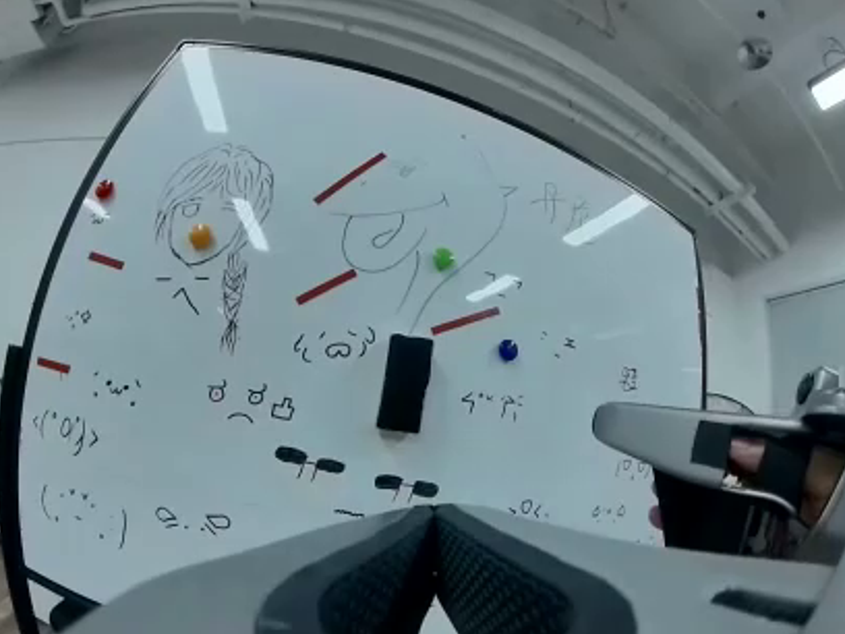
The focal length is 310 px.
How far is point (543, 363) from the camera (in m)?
0.442
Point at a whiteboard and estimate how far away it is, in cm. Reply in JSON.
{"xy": [201, 390], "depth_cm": 31.1}
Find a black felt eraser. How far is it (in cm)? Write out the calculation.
Pixel: (409, 355)
Opposite edges: (398, 432), (413, 338)
Span in the image = sqrt((413 - 398)**2 + (432 - 338)**2) = 95 px
Physical span ~ 10.9 cm
Depth = focal length * physical span / span in the image = 310 * 10.9 / 95 = 35.6 cm
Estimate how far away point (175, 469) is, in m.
0.290
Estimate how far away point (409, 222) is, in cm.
40.7
